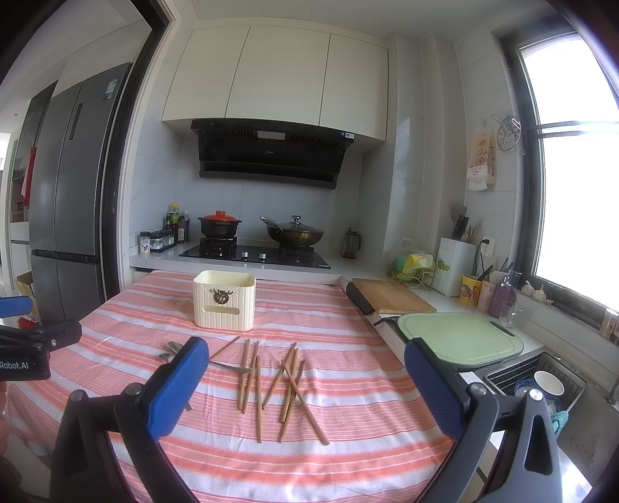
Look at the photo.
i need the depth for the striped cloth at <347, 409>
36.4 cm.
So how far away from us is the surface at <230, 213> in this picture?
149.7 cm.
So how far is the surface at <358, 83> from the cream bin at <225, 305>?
133.8 cm.
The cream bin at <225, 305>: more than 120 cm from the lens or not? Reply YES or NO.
NO.
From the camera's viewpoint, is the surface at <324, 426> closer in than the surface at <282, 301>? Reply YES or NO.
YES.
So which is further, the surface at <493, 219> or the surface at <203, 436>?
The surface at <493, 219>.
